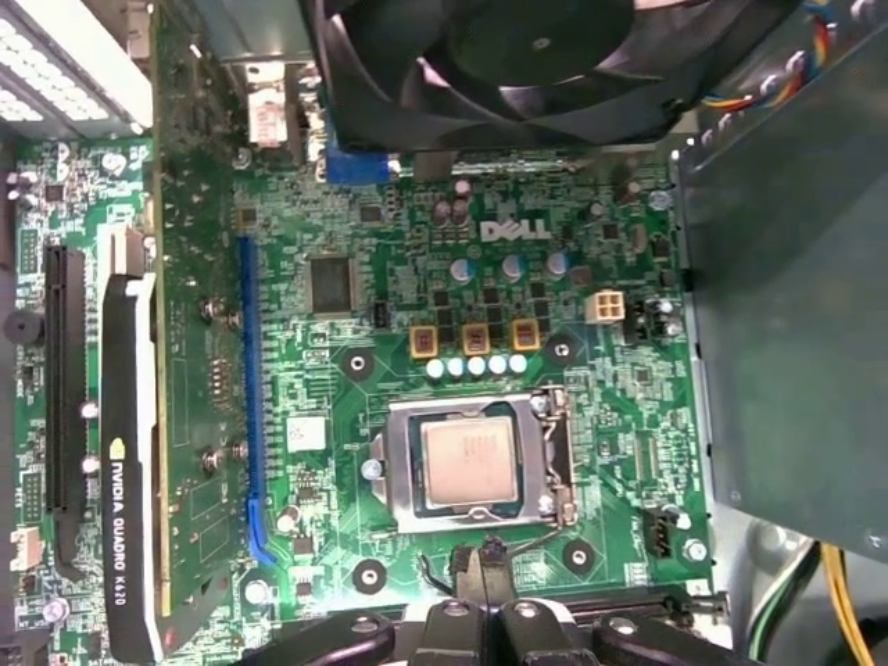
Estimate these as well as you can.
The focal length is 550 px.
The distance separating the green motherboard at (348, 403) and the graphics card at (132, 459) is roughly 0.08 meters.
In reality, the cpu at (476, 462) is 0.03 meters wide.
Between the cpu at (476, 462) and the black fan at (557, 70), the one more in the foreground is the black fan.
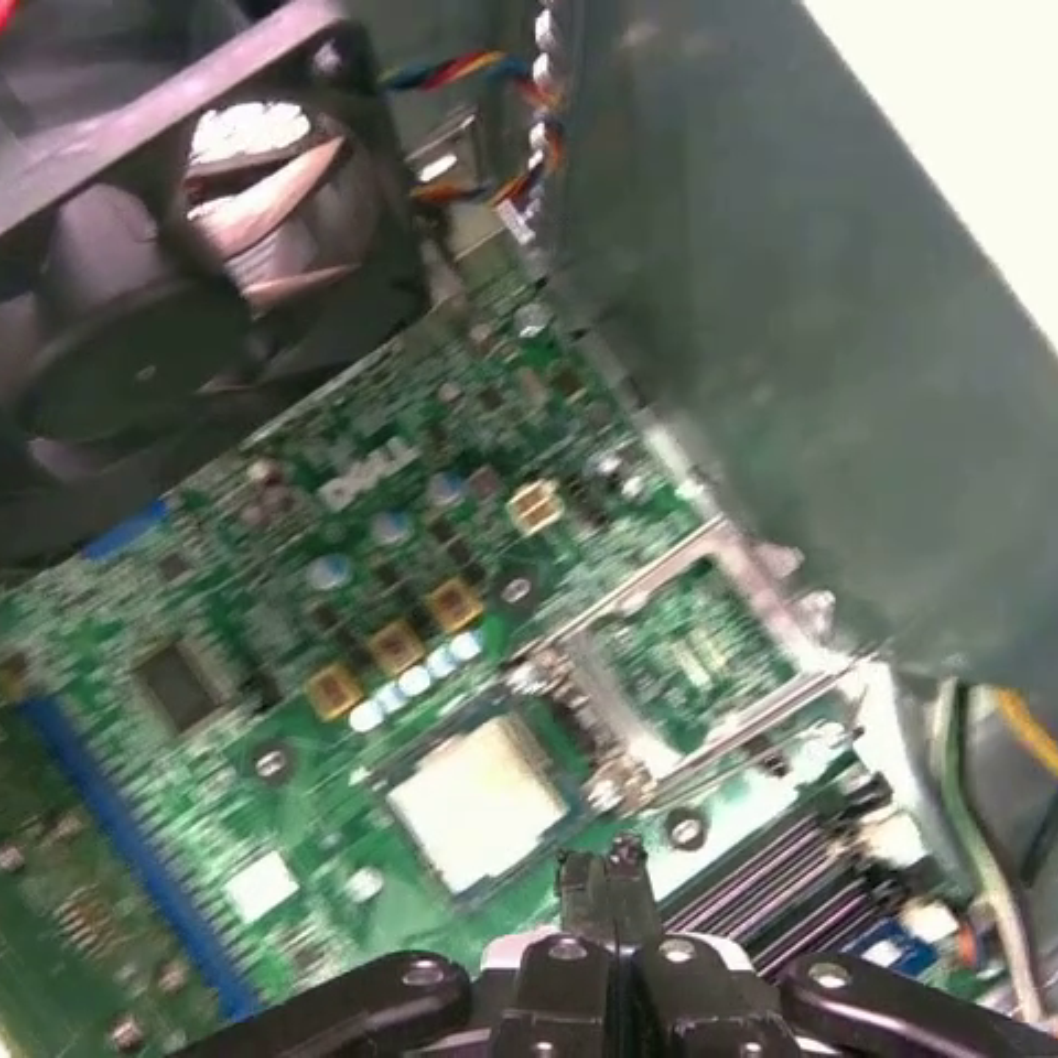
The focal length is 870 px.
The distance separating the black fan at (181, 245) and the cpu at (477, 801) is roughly 0.15 meters.
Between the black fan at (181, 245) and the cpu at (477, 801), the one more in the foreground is the black fan.
